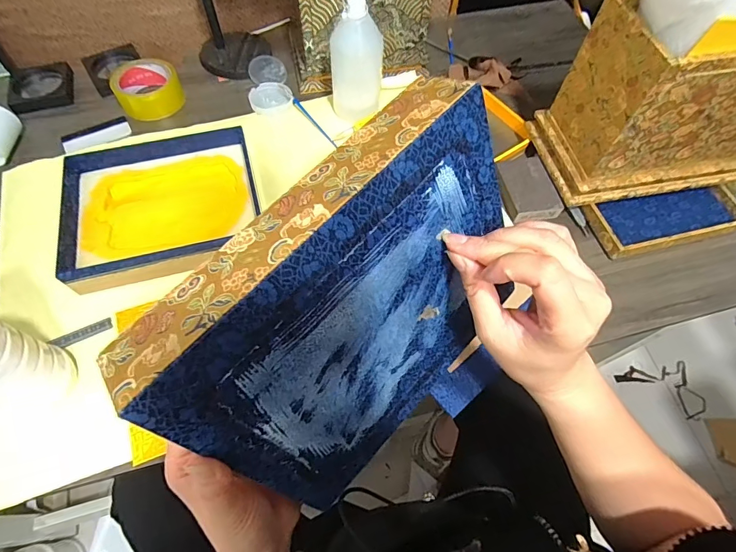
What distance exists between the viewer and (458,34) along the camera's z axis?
2.493 feet

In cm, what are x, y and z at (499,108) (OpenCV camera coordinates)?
(21.6, -27.6, 66.7)

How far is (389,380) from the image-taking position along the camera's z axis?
301mm

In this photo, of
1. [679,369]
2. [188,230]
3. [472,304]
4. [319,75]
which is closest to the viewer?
[472,304]

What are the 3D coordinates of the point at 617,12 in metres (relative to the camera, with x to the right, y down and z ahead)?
(0.271, -0.286, 0.440)

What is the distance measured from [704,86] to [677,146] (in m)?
0.098

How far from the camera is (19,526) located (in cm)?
86.5

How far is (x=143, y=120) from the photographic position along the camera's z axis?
0.646 m

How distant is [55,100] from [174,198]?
11.45 inches

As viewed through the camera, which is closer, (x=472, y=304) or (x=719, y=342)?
(x=472, y=304)

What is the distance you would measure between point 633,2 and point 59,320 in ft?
2.430

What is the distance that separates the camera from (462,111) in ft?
0.771

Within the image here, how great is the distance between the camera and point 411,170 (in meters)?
0.227

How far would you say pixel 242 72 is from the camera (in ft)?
2.258

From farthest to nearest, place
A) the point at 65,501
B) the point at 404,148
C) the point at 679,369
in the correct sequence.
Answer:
the point at 679,369
the point at 65,501
the point at 404,148

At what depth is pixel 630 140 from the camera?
47.8 centimetres

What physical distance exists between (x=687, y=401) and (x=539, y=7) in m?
1.110

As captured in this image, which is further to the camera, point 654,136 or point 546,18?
point 546,18

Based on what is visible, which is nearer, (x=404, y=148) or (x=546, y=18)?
(x=404, y=148)

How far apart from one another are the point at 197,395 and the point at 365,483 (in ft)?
3.186

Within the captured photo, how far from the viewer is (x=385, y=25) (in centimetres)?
63.1

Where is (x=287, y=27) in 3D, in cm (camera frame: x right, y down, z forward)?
(-14.7, -45.5, 74.2)

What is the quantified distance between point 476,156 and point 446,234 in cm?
5.3
